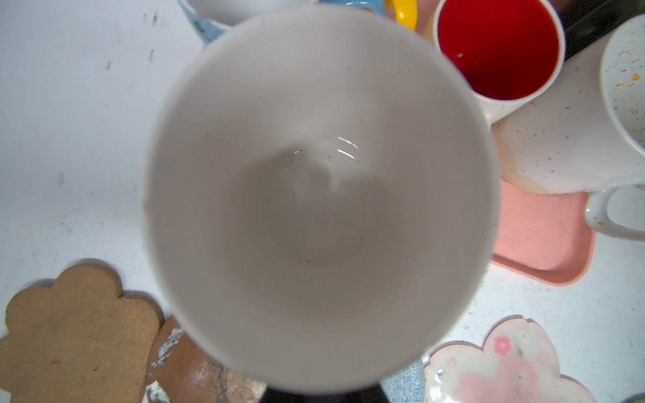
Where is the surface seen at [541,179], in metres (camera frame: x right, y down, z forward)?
(0.170, -0.012, 0.175)

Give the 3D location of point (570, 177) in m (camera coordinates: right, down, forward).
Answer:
(0.173, -0.012, 0.157)

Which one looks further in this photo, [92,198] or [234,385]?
[92,198]

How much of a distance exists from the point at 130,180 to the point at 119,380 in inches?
5.90

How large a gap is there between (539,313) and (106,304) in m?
0.368

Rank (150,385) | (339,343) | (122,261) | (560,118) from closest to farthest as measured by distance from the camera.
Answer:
1. (339,343)
2. (560,118)
3. (150,385)
4. (122,261)

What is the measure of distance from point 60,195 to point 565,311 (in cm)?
45.9

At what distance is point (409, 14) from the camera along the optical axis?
141 millimetres

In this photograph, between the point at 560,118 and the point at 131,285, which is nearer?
the point at 560,118

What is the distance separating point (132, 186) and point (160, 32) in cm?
14.4

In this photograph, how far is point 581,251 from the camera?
0.202 m

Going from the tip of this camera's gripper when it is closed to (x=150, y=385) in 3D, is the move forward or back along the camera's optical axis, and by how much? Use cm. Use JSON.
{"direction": "forward", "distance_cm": 7.8}

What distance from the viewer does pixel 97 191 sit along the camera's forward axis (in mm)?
200

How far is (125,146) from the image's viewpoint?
0.675 feet

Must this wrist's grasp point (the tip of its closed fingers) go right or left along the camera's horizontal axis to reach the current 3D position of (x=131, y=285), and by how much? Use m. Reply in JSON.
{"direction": "left", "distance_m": 0.159}

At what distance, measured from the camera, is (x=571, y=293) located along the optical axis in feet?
0.675

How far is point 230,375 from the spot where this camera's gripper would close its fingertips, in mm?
133

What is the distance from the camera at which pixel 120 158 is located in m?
0.204

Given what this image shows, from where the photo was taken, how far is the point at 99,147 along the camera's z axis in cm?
20.5

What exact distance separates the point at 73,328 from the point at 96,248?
0.190 ft

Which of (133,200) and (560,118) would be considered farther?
(133,200)

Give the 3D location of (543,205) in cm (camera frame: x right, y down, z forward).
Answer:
(20.8, 0.8, 21.2)

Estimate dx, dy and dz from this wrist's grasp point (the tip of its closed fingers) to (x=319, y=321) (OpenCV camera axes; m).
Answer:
(0.000, -0.013, -0.020)

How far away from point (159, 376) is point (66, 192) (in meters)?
0.168

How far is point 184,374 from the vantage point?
0.572 ft

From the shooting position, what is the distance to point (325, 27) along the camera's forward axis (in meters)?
0.060

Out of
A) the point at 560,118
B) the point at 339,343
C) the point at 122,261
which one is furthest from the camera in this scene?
the point at 122,261
